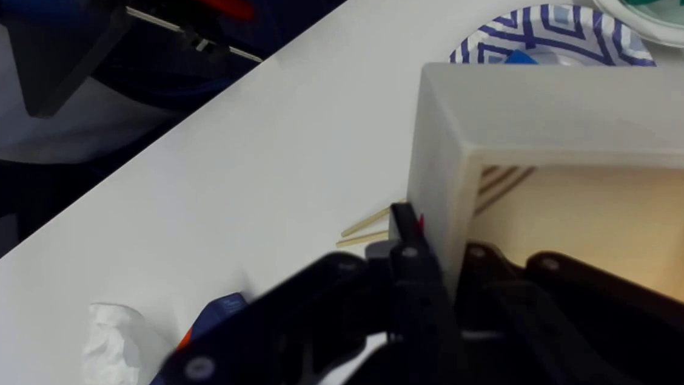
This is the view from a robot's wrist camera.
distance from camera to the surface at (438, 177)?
12.8 cm
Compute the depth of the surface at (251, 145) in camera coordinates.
48.0 cm
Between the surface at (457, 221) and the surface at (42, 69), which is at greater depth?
the surface at (42, 69)
